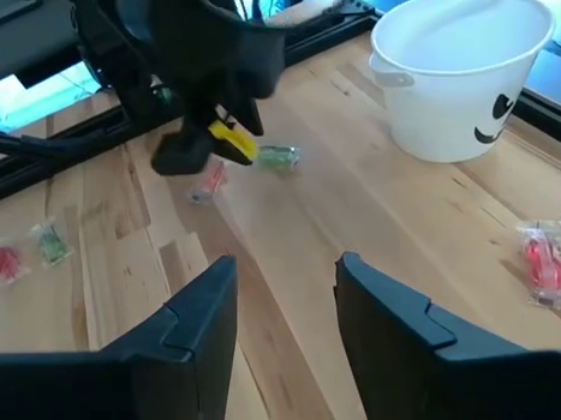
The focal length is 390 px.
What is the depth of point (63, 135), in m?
0.59
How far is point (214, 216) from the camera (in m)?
0.43
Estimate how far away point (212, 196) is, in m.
0.45
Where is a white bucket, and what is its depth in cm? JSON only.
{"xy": [458, 41], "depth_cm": 40.7}
